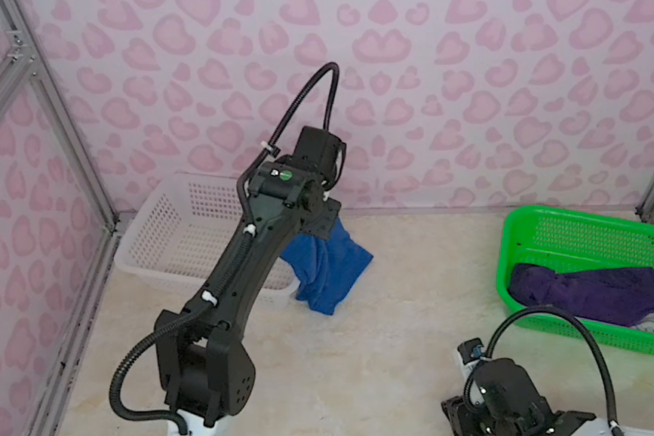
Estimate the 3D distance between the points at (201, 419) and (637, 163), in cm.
101.7
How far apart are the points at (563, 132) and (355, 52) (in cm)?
44.7
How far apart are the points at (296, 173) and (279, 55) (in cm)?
38.7
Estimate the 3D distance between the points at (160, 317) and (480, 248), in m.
0.75
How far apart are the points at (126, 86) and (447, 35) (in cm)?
58.3
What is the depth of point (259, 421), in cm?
93.2
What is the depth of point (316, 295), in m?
1.04
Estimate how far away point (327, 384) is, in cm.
97.2
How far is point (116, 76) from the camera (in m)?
1.02
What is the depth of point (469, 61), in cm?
100.4
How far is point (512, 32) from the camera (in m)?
0.96
